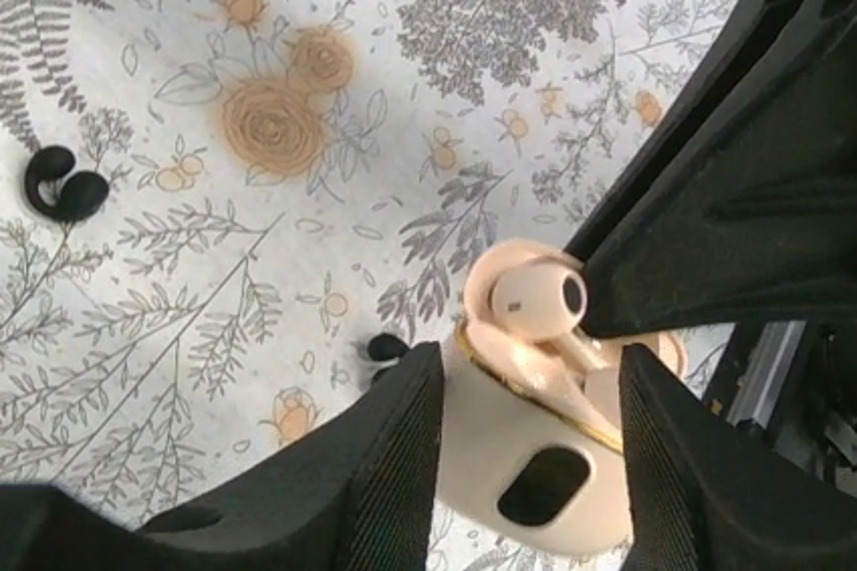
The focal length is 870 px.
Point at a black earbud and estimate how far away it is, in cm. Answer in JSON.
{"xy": [81, 194], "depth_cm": 29.1}
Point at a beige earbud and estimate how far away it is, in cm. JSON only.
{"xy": [539, 297], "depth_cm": 16.6}
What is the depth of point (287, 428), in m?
0.316
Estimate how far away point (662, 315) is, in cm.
17.4
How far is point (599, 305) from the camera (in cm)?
17.3
